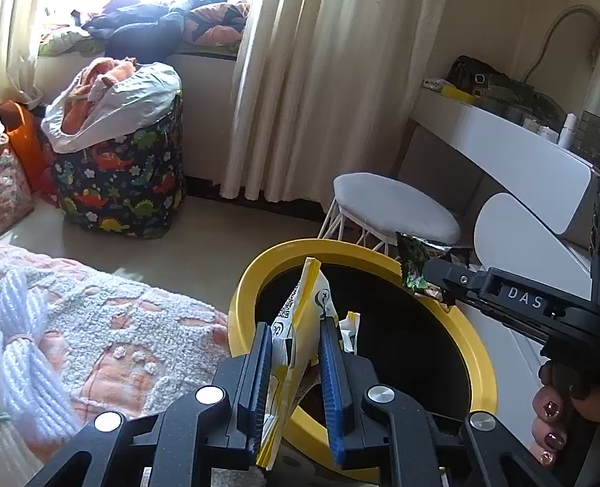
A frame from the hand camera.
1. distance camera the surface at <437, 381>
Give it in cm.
33.3 cm
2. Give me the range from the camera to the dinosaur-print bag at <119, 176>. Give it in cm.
94.3 cm
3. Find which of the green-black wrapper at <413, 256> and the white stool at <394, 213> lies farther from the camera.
the white stool
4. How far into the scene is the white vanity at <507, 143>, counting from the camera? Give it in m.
0.629 m
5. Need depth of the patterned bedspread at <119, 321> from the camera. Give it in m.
0.256 m
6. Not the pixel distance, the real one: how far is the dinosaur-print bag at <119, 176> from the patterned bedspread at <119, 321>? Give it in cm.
85.5 cm
